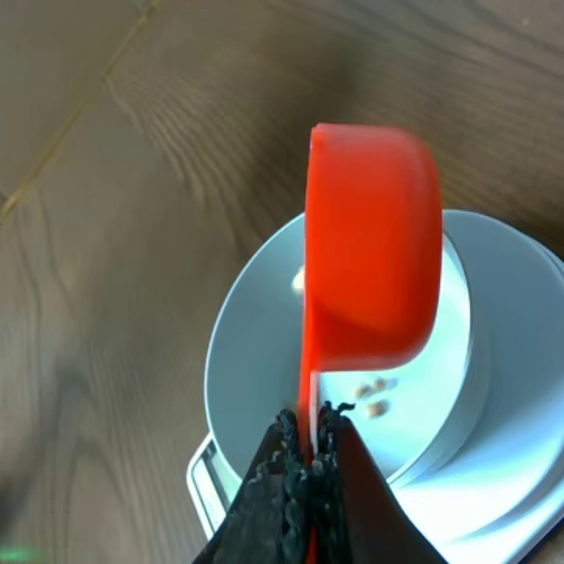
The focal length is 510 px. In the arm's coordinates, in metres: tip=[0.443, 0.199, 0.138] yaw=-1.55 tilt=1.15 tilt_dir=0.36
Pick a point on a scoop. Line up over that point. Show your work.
Scoop: at (372, 206)
Where the gripper would land: (506, 541)
Gap right in the picture: about 0.024 m, after correcting for the viewing angle (in raw pixels, the point is left of the landing spot)
Gap up in the picture: about 0.049 m
Picture right, in the arm's axes = (cos(yaw), sin(yaw)) = (cos(-1.55), sin(-1.55)) = (0.021, -1.000)
Picture up, in the arm's axes = (-sin(yaw), cos(yaw)) = (1.000, 0.021)
Move = gap right * picture right + gap up * picture up = 0.024 * (0.021, -1.000) + 0.049 * (1.000, 0.021) = (0.050, -0.023) m
Goal = tip + move = (0.443, 0.199) + (0.050, -0.023) = (0.493, 0.176) m
Length of the move = sqrt(0.050^2 + (-0.023)^2) = 0.055 m
Lined up before the move (within 0.02 m)? 0.055 >= 0.02, so no
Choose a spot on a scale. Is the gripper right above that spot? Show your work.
Scale: at (491, 502)
Where the gripper would land: (506, 541)
Gap right in the picture: about 0.001 m
Gap up in the picture: about 0.011 m
Picture right, in the arm's axes = (cos(yaw), sin(yaw)) = (cos(-1.55), sin(-1.55)) = (0.021, -1.000)
Picture up, in the arm's axes = (-sin(yaw), cos(yaw)) = (1.000, 0.021)
Move = gap right * picture right + gap up * picture up = 0.001 * (0.021, -1.000) + 0.011 * (1.000, 0.021) = (0.011, -0.001) m
Goal = tip + move = (0.443, 0.199) + (0.011, -0.001) = (0.454, 0.198) m
Length of the move = sqrt(0.011^2 + (-0.001)^2) = 0.011 m
Lined up (within 0.02 m)? 0.011 < 0.02, so yes
